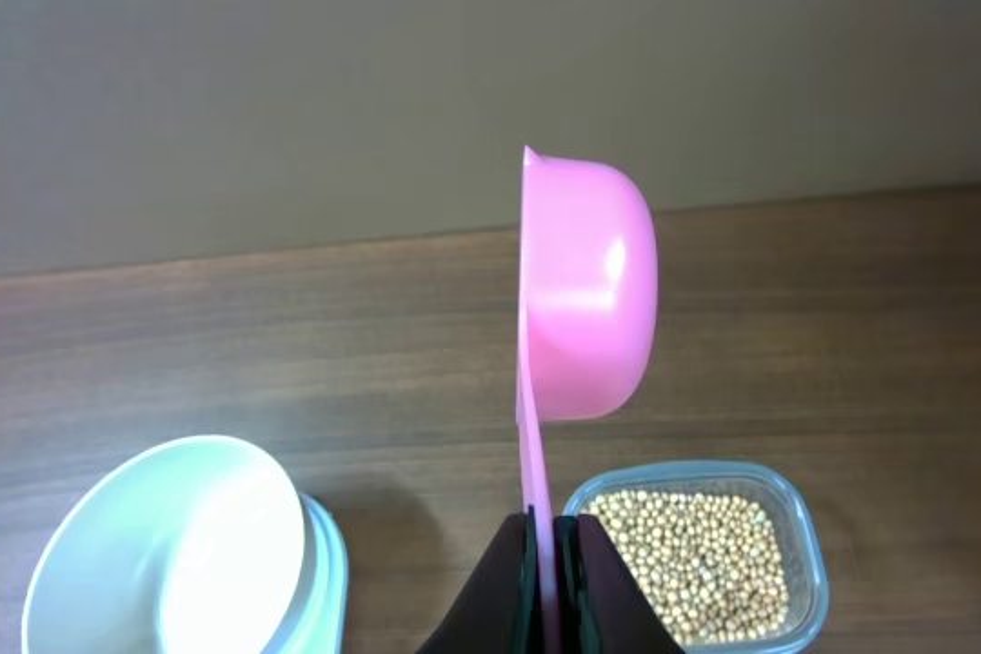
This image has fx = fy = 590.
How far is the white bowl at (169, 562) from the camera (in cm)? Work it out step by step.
Physical size ≈ 16.5 cm
Edge pixels: (48, 545), (304, 545)
Size in the image = 304 - 48 = 256 px
Depth = focal length · physical size / size in the image = 590 · 16.5 / 256 = 38.0 cm
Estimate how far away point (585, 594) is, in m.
0.070
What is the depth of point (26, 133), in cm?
48.3
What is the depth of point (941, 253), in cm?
55.8
